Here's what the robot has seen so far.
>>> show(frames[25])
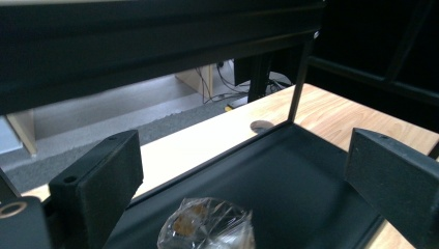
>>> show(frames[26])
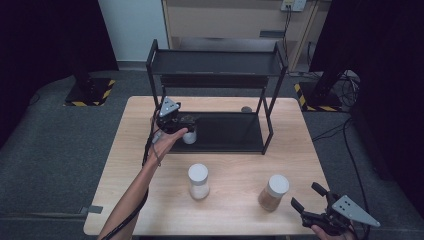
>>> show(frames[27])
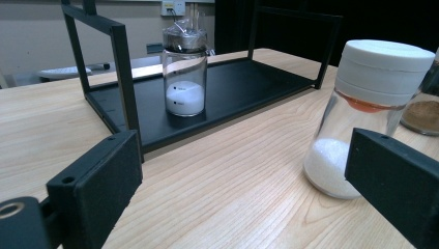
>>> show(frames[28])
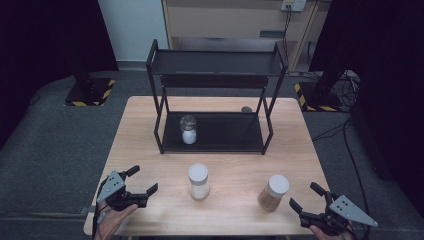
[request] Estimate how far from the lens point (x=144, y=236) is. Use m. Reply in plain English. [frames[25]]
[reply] About 0.272 meters.
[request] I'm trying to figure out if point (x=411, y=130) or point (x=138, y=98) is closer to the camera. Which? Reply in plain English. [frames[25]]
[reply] Closer: point (x=411, y=130)
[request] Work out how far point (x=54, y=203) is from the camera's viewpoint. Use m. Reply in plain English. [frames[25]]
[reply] 0.060 meters from the camera.
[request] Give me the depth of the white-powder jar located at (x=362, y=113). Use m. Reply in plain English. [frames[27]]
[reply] It's 0.208 meters away.
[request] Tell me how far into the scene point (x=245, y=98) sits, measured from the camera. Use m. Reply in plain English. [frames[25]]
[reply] I'd say 2.015 meters.
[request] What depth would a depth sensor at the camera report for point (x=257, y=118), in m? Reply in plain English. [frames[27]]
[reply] Estimated at 0.401 meters.
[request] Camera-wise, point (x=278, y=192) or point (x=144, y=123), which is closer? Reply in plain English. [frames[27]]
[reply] Point (x=278, y=192), I think.
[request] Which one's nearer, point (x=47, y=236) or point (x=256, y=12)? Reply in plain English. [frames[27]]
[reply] Closer: point (x=47, y=236)
